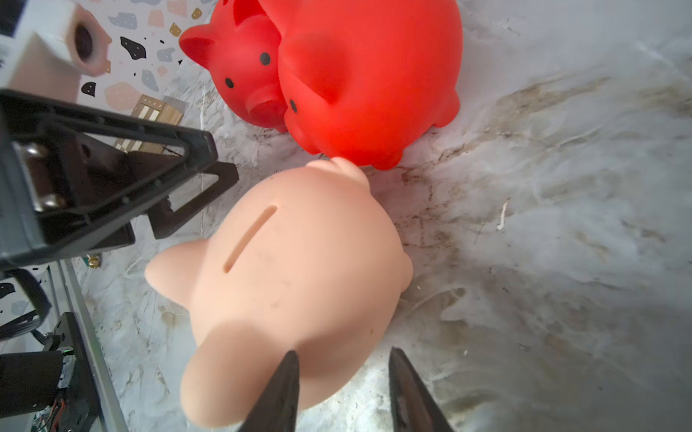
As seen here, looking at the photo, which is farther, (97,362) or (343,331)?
(97,362)

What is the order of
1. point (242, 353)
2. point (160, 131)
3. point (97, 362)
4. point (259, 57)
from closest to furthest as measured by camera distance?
point (242, 353) < point (160, 131) < point (259, 57) < point (97, 362)

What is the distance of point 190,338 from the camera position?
248 mm

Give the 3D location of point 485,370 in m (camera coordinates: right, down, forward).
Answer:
(0.073, 0.076, 0.134)

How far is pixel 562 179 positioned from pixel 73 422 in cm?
50.2

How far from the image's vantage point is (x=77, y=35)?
15.2 cm

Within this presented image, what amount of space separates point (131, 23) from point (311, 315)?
69.9 cm

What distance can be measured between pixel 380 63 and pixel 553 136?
0.113 m

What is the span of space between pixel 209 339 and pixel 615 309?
178 millimetres

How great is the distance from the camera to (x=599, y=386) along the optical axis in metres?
0.114

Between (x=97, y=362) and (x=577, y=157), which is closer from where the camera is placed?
(x=577, y=157)

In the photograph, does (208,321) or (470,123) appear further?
(470,123)

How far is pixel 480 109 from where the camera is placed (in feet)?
0.592

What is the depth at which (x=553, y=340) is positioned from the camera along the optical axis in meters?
0.126

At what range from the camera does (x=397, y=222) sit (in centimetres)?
18.4

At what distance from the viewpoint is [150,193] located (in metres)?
0.126

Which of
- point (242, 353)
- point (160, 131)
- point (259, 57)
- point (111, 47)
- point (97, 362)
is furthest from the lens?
point (111, 47)

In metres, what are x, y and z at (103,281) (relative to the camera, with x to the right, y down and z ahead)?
(-0.360, 0.092, 0.376)

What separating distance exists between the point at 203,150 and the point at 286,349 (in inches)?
4.11

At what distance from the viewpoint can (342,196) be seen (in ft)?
0.363

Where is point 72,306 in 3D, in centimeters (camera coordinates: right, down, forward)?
(-42.9, 13.3, 39.7)

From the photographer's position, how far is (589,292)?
0.125m

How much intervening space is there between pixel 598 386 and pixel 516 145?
0.122 m
